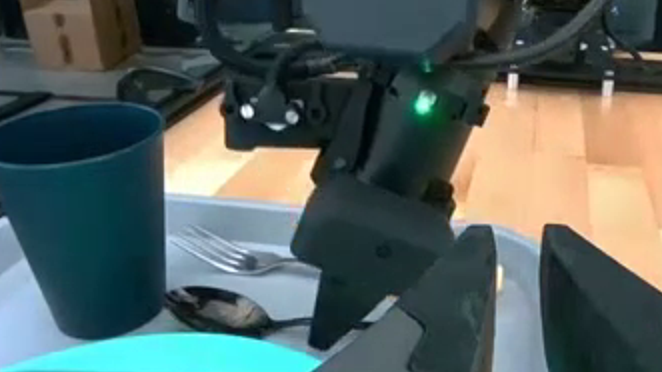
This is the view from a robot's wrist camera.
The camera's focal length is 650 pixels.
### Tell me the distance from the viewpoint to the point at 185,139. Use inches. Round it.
Roughly 25 inches.

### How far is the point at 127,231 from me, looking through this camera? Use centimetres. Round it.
Roughly 37 centimetres.

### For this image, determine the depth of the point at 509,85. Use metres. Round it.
Roughly 0.74 metres.

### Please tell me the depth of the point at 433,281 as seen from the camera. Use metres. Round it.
Roughly 0.08 metres.

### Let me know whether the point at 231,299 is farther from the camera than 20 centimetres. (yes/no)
Yes.

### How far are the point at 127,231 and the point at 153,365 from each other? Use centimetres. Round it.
Roughly 7 centimetres.

